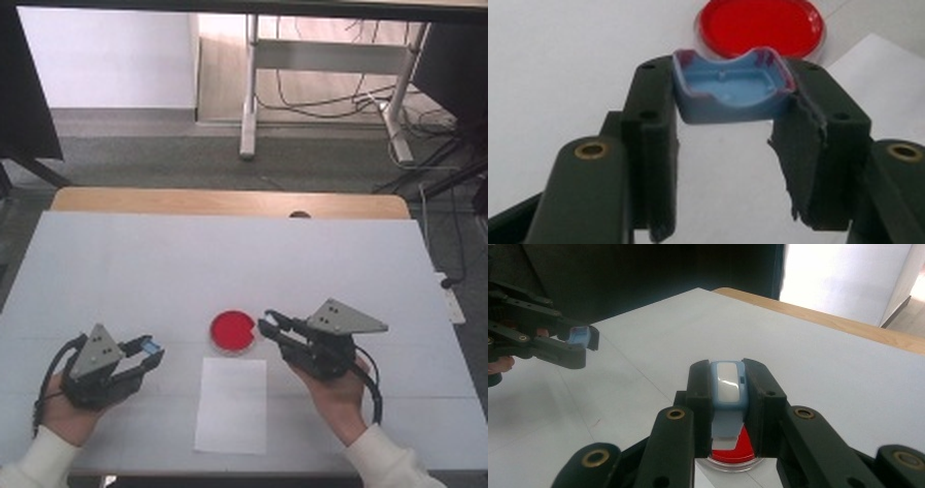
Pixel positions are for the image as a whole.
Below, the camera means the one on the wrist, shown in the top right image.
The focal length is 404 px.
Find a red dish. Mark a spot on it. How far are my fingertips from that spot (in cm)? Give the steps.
Where the fingertips would meet: at (716, 112), depth: about 10.8 cm
Red dish: at (760, 19), depth: about 25.0 cm
Ahead = object depth - fingertip depth = 25.0 - 10.8 = 14.2 cm
Right of the fingertips: about 3.4 cm
Down from the fingertips: about -6.4 cm
Straight-line distance = sqrt(ahead^2 + right^2 + down^2) = sqrt(14.2^2 + 3.4^2 + (-6.4)^2) = 15.9 cm
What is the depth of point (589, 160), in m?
0.07
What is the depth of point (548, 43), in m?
0.26
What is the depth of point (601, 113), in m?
0.22
